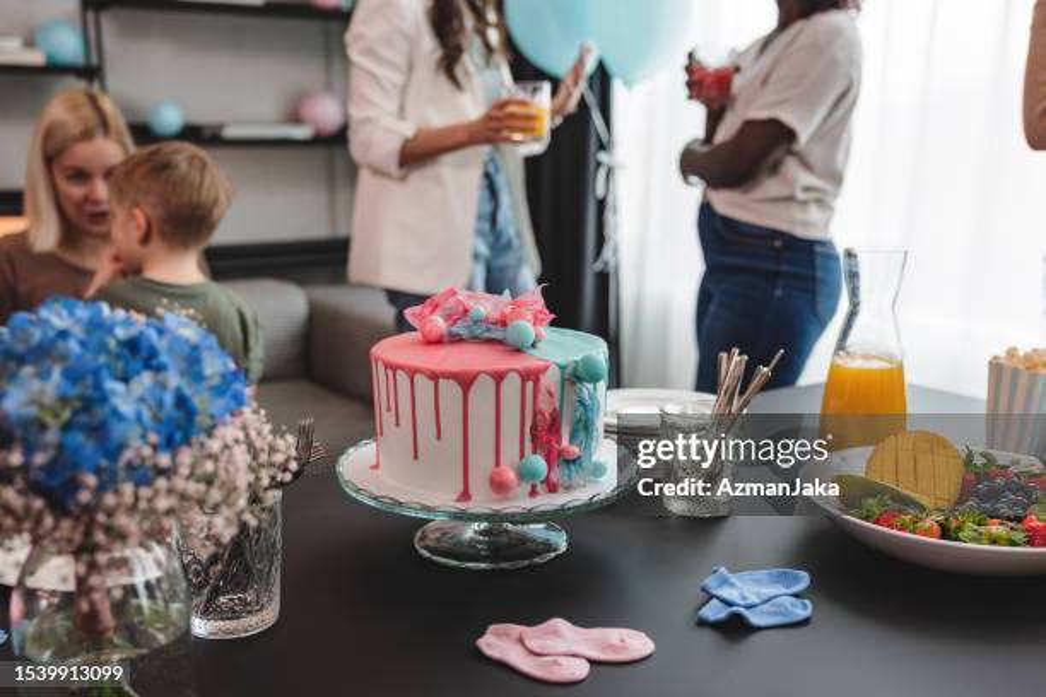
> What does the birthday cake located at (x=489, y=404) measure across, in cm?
21.9cm.
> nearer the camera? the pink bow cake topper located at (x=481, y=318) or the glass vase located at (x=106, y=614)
The glass vase.
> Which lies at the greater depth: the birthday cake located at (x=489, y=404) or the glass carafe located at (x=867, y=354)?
The glass carafe.
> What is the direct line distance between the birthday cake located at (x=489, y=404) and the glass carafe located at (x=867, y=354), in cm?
46.7cm.
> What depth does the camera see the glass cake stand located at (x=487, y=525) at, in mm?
1569mm.
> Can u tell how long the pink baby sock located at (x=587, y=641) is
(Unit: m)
0.111m.
